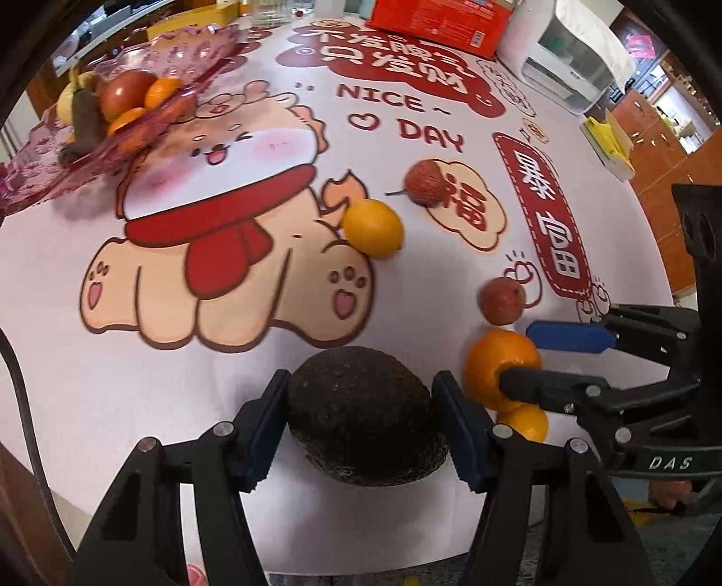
Q: Work out how far the surface at (367, 212) is from the surface at (218, 511).
A: 146 mm
Q: What's the z-distance of the surface at (314, 259) from the camera?
A: 161 mm
Q: What's the range from the camera to the surface at (443, 515)?
A: 128 mm
Q: What's the range from the camera to the surface at (451, 134)?
A: 229 mm
Q: Estimate how far from the lens the surface at (534, 175) is.
A: 244 mm
Q: When you look at this picture and think about how far things are from the camera, which would you say is nearer, the surface at (354, 103) or the surface at (218, 511)?
A: the surface at (218, 511)
Q: What distance is there between the surface at (314, 259) and the surface at (443, 515)?
A: 177 mm
Q: From the camera, how far is the surface at (367, 212)?
A: 145 mm
